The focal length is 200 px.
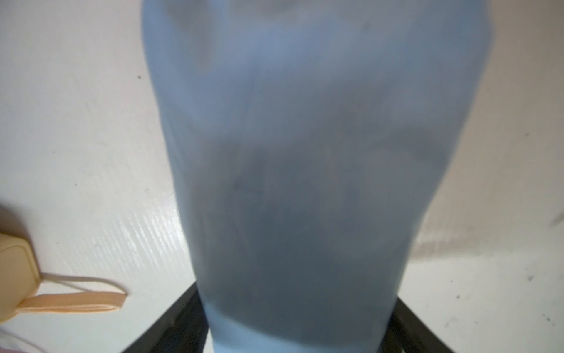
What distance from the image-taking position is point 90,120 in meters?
0.082

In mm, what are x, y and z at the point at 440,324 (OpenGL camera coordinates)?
(95, -87, -122)

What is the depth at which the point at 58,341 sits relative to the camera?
0.149m

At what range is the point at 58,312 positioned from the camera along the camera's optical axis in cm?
12.5

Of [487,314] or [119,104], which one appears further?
[487,314]

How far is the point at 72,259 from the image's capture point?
0.377 feet

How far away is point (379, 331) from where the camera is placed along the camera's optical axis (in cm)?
7.0

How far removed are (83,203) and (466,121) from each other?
17.7 cm

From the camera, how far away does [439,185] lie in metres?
0.087

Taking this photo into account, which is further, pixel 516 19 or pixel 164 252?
pixel 164 252

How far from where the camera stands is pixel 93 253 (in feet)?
0.368

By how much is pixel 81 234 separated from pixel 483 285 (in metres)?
0.221

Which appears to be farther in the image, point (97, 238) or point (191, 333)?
point (97, 238)

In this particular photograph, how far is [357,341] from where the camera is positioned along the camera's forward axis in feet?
0.231

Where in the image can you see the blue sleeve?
[304,153]

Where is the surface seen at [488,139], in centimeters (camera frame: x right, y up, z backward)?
(8.1, 1.2, -7.9)

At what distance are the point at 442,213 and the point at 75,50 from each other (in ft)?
0.537
